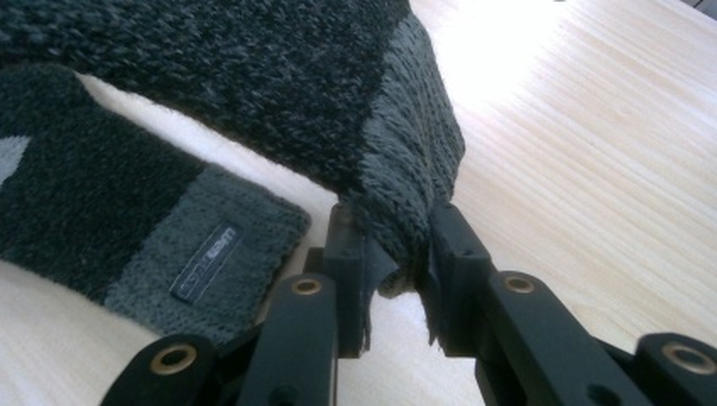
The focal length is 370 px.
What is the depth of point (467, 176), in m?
0.222
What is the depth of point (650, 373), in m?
0.056
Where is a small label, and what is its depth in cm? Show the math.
Pixel: (195, 278)
Edges: (180, 298), (232, 225)
Span in the image = √((232 - 180)² + (298 - 225)²) = 90 px
True span ≈ 3.9 cm
Depth = focal length · true span / span in the image = 370 · 3.9 / 90 = 16.0 cm
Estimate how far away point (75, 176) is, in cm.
17.1
